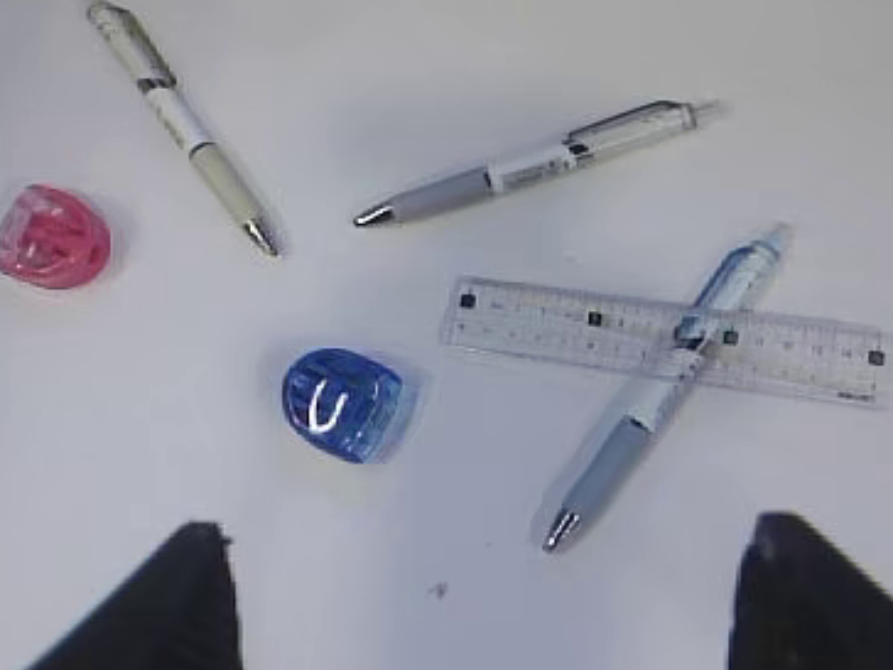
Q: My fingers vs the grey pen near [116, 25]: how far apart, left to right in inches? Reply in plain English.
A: Compared with the fingertips, the grey pen near [116, 25] sits off to the side by 5.6in to the left.
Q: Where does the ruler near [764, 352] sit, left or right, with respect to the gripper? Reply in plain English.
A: Relative to my fingers, the ruler is on my right.
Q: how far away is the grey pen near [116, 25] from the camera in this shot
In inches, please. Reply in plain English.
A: The grey pen near [116, 25] sits 19.7in from the camera.
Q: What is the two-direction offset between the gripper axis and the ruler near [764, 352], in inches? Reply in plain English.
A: The in-plane displacement from the gripper axis to the ruler near [764, 352] amounts to 4.3in to the right and 4.8in down.
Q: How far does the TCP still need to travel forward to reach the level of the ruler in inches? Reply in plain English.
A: The forward distance from the fingertips along the gripper's pointing direction to the ruler is 11.2in.
